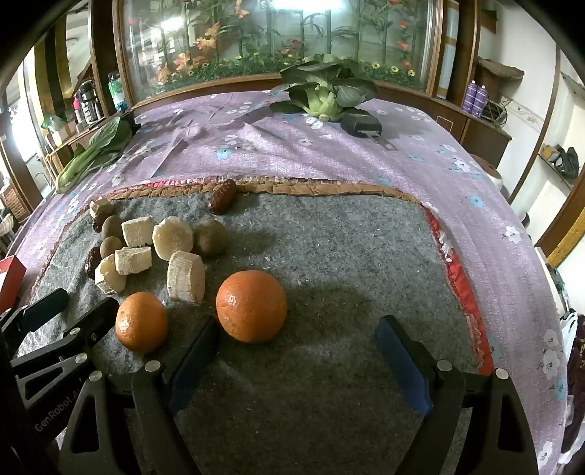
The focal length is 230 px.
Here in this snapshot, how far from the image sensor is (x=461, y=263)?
0.143m

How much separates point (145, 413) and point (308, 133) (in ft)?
1.069

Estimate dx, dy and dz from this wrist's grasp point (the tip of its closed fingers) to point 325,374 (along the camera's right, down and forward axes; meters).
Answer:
(0.014, 0.020, -0.029)

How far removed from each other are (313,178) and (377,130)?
7.01 inches

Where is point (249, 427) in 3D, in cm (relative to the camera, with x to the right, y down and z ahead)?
(-2.2, 7.9, 8.4)

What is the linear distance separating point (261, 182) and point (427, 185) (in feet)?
0.577

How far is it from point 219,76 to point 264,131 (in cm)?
109.9

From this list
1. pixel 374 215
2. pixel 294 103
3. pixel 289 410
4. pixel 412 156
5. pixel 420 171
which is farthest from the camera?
pixel 294 103

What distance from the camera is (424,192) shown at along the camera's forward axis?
19.7 centimetres

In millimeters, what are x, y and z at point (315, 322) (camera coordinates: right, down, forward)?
(11, 34, 117)

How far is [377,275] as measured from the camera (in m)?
0.134

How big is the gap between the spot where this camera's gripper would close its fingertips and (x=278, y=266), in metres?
0.036

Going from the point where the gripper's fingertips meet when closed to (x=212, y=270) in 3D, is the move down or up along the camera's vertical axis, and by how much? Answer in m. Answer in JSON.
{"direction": "up", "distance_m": 0.029}

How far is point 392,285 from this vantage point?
0.423 feet

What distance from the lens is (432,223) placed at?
0.151 metres

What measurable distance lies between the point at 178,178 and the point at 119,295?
0.434 ft

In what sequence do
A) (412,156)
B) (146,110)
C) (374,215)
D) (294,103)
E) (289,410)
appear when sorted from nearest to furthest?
1. (289,410)
2. (374,215)
3. (412,156)
4. (294,103)
5. (146,110)

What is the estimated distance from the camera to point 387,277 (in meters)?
0.132

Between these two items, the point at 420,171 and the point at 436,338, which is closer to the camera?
the point at 436,338

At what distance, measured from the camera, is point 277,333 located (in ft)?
0.340

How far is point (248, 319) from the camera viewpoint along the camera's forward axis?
91 mm

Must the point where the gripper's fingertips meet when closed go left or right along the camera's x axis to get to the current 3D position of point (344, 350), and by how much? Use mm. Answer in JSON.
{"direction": "right", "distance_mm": 25}

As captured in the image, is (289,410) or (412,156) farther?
(412,156)

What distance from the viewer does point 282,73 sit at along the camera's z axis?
0.897 ft

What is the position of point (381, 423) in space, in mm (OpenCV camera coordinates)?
(42, 80, 83)

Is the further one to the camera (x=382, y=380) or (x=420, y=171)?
(x=420, y=171)

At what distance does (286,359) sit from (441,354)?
88 millimetres
